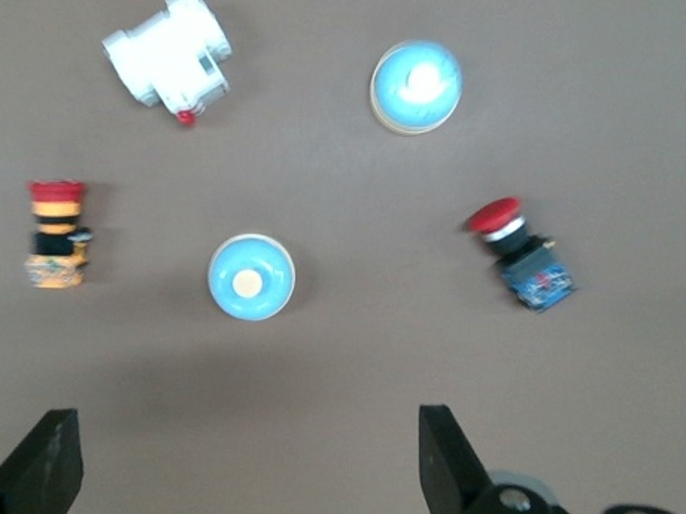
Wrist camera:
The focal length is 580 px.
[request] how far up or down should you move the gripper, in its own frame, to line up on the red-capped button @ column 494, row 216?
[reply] Move 2.6cm up.
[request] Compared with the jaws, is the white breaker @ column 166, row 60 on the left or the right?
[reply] Left!
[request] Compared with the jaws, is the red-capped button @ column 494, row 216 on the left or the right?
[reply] Right!
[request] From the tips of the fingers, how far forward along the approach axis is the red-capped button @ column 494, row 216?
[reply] Around 23.7cm forward.
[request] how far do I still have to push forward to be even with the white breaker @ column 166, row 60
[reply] The white breaker @ column 166, row 60 is 25.3cm ahead.
